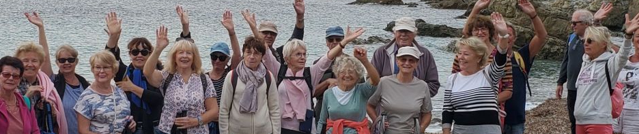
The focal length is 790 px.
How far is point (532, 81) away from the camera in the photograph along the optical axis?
2132 cm

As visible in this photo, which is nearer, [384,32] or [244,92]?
[244,92]

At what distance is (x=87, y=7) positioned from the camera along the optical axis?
63.8 meters

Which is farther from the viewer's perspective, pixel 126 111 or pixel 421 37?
pixel 421 37

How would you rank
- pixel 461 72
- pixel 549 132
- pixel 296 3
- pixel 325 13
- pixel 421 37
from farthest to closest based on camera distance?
pixel 325 13 → pixel 421 37 → pixel 549 132 → pixel 296 3 → pixel 461 72

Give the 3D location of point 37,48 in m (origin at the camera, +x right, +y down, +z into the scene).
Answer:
(-2.17, -0.14, 5.88)

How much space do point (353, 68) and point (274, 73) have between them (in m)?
1.00

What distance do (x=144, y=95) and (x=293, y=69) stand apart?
137cm

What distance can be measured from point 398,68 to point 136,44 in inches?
87.5

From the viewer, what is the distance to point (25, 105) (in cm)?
539

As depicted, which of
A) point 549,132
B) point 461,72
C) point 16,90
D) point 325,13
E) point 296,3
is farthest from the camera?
point 325,13

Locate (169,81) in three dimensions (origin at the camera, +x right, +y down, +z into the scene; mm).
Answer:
(-1217, 123, 6290)

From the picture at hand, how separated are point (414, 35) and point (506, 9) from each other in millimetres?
28476

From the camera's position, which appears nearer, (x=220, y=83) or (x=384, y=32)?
(x=220, y=83)

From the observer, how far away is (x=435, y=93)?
22.7ft

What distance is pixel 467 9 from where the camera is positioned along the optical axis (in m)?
59.1

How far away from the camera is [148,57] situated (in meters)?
6.31

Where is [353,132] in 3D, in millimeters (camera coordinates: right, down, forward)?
(267, 528, 6346)

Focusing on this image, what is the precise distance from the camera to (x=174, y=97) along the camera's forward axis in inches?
245

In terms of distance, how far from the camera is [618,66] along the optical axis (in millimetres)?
6525

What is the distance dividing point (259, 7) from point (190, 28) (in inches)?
1342

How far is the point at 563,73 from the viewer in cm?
875

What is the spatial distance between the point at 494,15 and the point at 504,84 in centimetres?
80
